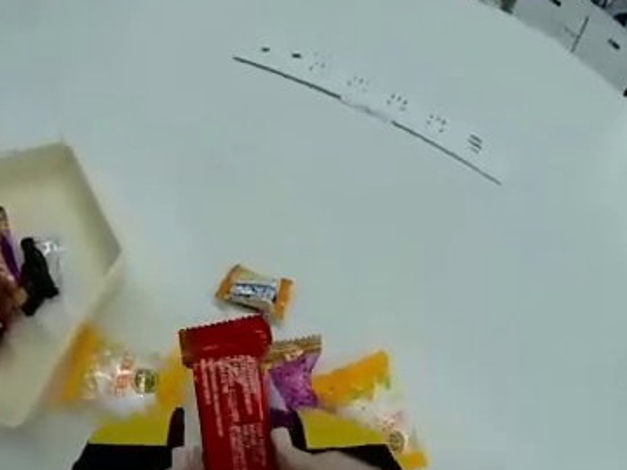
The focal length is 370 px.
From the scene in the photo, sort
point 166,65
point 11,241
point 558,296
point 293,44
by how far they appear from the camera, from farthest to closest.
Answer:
point 293,44, point 166,65, point 558,296, point 11,241

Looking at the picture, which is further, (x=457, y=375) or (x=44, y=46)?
(x=44, y=46)

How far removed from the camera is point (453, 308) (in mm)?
236

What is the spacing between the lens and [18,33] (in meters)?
0.38

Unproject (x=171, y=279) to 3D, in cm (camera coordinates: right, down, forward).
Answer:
(-8.5, 2.7, 21.4)

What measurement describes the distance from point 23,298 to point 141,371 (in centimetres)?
8.1

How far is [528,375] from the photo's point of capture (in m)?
0.22

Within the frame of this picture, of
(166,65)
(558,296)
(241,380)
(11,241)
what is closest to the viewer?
(241,380)

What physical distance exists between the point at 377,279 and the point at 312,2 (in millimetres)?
424

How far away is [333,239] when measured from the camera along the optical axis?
0.25 metres

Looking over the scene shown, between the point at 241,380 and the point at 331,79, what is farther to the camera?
the point at 331,79

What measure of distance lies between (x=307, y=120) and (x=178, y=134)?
107mm

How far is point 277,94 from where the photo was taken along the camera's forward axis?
1.065ft

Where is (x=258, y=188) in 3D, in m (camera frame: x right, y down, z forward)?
(-0.038, -0.033, 0.261)

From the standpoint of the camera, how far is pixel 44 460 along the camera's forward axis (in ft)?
0.46

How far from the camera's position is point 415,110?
13.55 inches

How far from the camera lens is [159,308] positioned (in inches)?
7.96

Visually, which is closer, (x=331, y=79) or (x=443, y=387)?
(x=443, y=387)

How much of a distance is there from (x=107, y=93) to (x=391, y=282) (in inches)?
11.88

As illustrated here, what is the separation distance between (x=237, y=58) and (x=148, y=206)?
0.665 ft

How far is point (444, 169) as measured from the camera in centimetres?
30.6

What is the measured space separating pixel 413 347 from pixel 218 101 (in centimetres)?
25.0

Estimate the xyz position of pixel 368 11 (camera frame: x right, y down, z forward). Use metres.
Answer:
(0.095, -0.322, 0.474)
